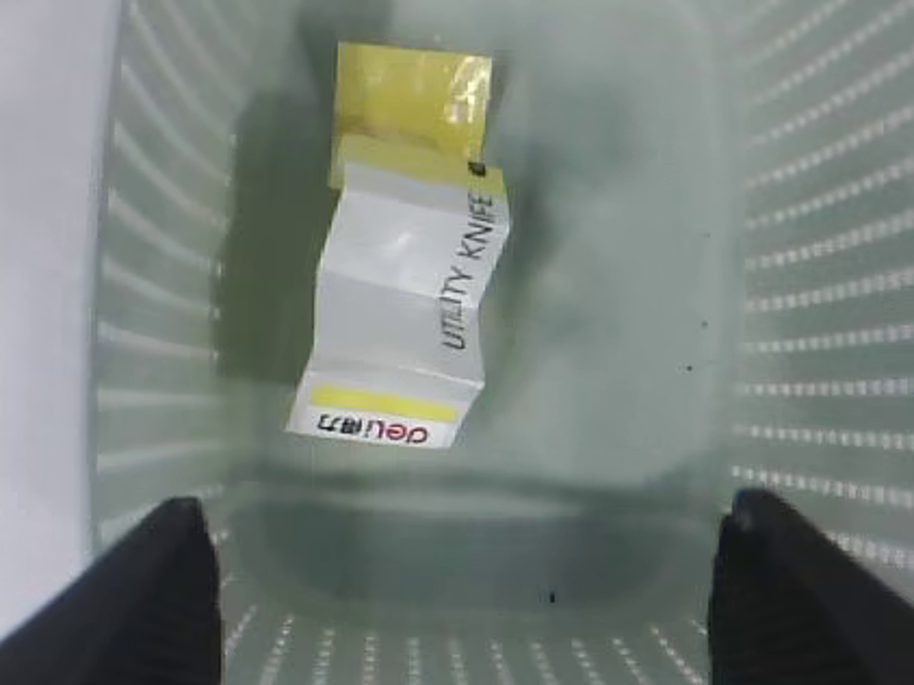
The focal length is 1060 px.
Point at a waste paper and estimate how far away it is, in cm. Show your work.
Location: (401, 300)
Endpoints: (383, 446), (436, 53)
Size in the image = √((436 - 383)² + (446 - 53)²) = 397 px
Real size ≈ 9.3 cm
Distance from the camera = focal length · real size / size in the image = 1060 · 9.3 / 397 = 24.8 cm
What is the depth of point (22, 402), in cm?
25.4
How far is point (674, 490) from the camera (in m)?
0.269
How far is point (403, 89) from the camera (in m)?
0.252
